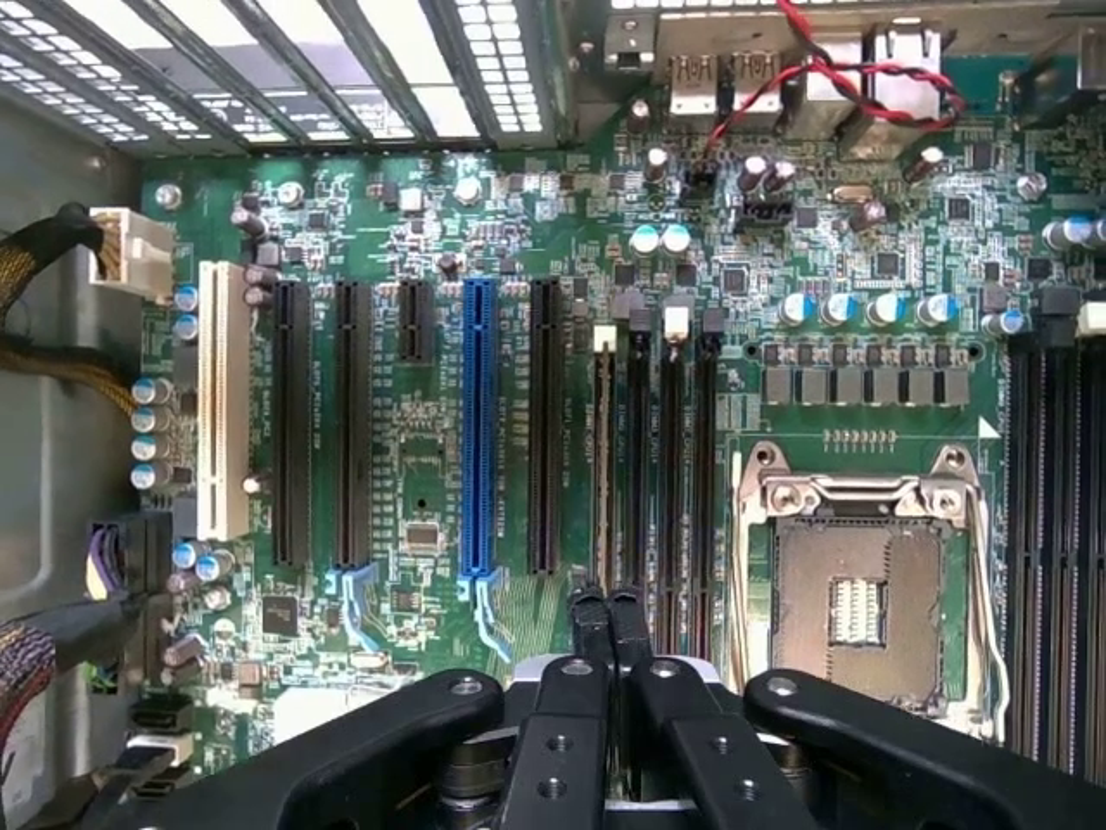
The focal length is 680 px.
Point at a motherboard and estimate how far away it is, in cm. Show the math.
Position in the image: (458, 389)
Edges: (140, 435), (1010, 397)
Size in pixels = sqrt((1010 - 140)**2 + (435 - 397)**2) = 871 px
Physical size ~ 27.0 cm
Distance = focal length * physical size / size in pixels = 680 * 27.0 / 871 = 21.1 cm
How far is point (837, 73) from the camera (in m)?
0.176
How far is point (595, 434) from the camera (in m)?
0.209
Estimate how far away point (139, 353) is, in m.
0.223
